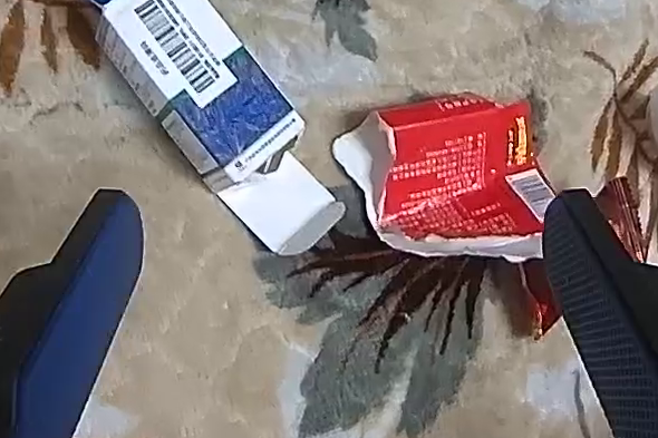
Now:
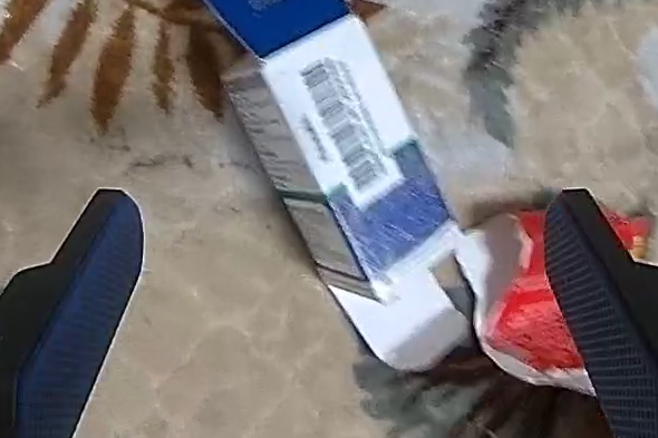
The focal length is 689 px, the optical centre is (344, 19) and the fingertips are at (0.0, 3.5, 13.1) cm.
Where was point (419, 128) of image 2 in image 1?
[273, 53]
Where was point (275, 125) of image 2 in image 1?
[126, 57]
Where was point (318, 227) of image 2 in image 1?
[182, 136]
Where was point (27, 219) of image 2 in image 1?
out of view
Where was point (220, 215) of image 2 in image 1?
[110, 144]
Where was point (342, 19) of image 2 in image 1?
out of view
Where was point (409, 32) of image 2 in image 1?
out of view
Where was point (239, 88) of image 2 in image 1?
[104, 40]
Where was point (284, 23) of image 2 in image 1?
out of view
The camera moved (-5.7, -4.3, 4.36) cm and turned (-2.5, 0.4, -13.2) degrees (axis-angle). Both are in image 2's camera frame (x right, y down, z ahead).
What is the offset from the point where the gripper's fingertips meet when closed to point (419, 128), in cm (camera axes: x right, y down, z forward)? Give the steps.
In image 1: (273, 53)
Lens distortion: small
Corrected for the turn = (273, 53) rotated by (2.5, -0.4, 13.2) degrees = (266, 6)
Shift in x = 266 - 419 = -153 px
Pixels from centre = 266 - 344 = -78 px
Depth = (focal length × move right - pixels from centre × move ahead) / shift = (689 × (-5.7) - (-78) × 4.36) / (-153) = (-3927.3 - (-340.08)) / (-153) = -3587.22 / (-153) = 23.4 cm
Right of the camera = (x - centre x) × depth / focal length = (419 - 344) × 23.4 / 689 = 2.5 cm
Down from the camera = (y - centre y) × depth / focal length = (128 - 19) × 23.4 / 689 = 3.7 cm
Offset = (right, down, depth) - fingertips = (2.5, 3.7, 23.4) - (0.0, 3.5, 13.1) = (2.5, 0.2, 10.3) cm
Between the fingers? no
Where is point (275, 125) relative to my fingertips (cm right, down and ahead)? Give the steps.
In image 1: (126, 57)
Lens distortion: small
Corrected for the turn = (126, 57) rotated by (2.5, -0.4, 13.2) degrees = (121, -24)
Shift in x = 121 - 275 = -154 px
Pixels from centre = 121 - 344 = -223 px
Depth = (focal length × move right - pixels from centre × move ahead) / shift = (689 × (-5.7) - (-223) × 4.36) / (-154) = (-3927.3 - (-972.28)) / (-154) = -2955.02 / (-154) = 19.2 cm
Right of the camera = (x - centre x) × depth / focal length = (275 - 344) × 19.2 / 689 = -1.9 cm
Down from the camera = (y - centre y) × depth / focal length = (125 - 19) × 19.2 / 689 = 3.0 cm
Offset = (right, down, depth) - fingertips = (-1.9, 3.0, 19.2) - (0.0, 3.5, 13.1) = (-1.9, -0.5, 6.1) cm
Between the fingers? no
